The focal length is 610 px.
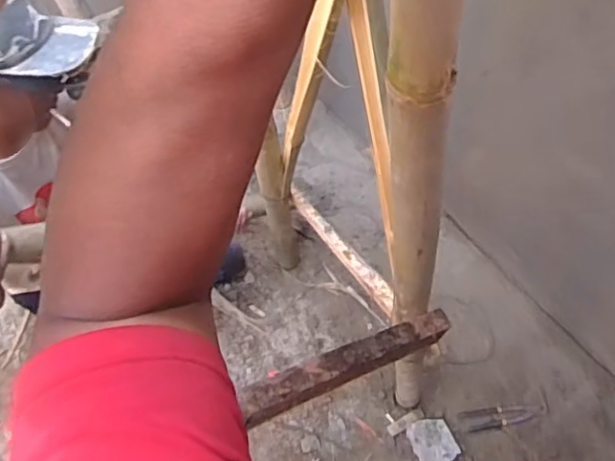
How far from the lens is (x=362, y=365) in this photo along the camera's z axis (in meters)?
0.85

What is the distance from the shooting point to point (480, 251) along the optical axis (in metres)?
1.59

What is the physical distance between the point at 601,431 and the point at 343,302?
730 millimetres

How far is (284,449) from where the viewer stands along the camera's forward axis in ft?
5.05

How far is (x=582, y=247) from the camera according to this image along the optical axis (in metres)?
1.43

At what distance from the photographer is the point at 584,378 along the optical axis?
154.3cm

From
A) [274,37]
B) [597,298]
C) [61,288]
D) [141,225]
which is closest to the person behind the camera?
[274,37]

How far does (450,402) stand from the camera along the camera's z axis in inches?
61.33

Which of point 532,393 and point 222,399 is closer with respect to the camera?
point 222,399

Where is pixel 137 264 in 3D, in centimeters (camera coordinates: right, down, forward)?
(-7.6, 1.5, 27.5)

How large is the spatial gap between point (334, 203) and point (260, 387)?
3.561 feet

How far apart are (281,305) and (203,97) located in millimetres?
1504

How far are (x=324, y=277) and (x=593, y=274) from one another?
0.69m

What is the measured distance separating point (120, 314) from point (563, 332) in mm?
1494

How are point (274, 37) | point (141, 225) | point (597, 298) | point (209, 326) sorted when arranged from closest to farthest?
point (274, 37) < point (141, 225) < point (209, 326) < point (597, 298)

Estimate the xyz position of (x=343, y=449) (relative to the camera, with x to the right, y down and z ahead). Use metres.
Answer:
(0.093, 0.556, 1.548)

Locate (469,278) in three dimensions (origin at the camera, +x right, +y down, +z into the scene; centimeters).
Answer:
(42.7, 12.8, 159.9)

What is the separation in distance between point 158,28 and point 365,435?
1.47 m

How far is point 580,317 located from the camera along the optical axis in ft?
4.98

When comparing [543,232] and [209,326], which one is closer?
[209,326]

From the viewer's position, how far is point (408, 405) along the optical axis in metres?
1.55

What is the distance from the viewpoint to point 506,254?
5.166ft

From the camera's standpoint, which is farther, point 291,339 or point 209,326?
point 291,339
